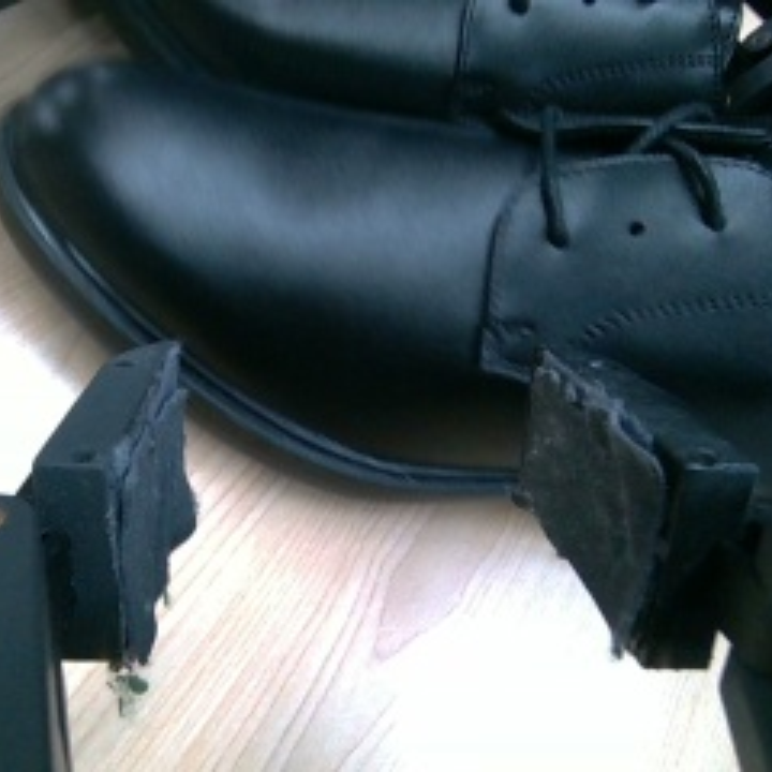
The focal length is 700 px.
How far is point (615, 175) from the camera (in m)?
0.170
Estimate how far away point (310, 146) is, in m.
0.178
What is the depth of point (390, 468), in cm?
19.8
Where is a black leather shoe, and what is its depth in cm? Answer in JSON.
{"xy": [365, 252], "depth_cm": 17.1}
